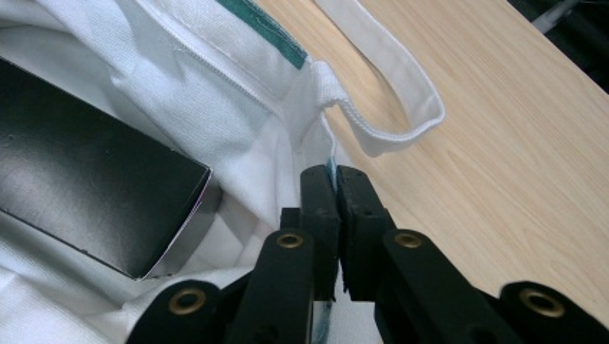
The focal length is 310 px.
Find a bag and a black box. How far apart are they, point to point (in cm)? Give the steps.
Bag: at (188, 66), depth ≈ 14.1 cm
Black box: at (107, 189), depth ≈ 11.4 cm
Difference across the image ≈ 5.8 cm
Depth difference = 14.1 − 11.4 = 2.7 cm
Distance = √(difference across the image² + depth difference²) = √(5.8² + 2.7²) = 6.4 cm
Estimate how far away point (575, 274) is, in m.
0.21
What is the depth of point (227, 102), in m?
0.14
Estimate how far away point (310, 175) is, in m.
0.10
